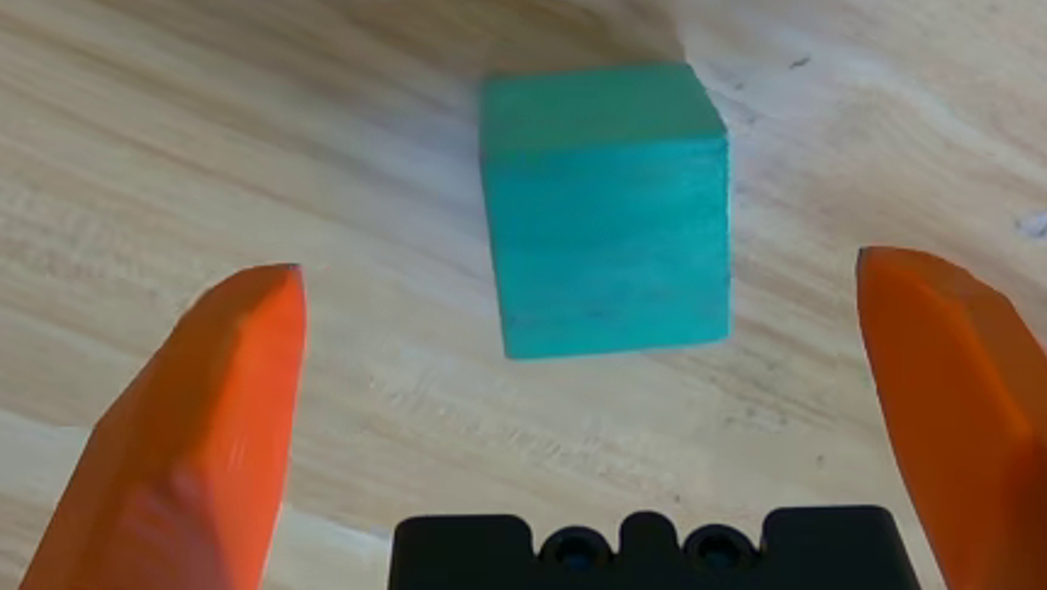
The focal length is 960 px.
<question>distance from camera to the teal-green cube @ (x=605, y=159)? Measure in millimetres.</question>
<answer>153</answer>
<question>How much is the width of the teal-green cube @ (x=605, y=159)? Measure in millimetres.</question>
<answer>39</answer>
